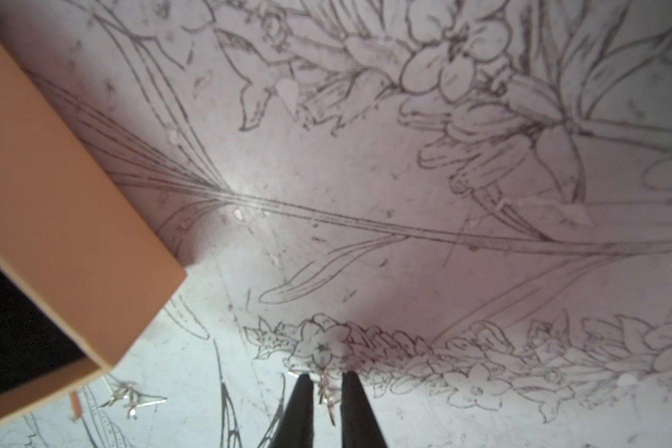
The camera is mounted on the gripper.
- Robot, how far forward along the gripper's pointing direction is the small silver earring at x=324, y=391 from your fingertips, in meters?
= 0.009
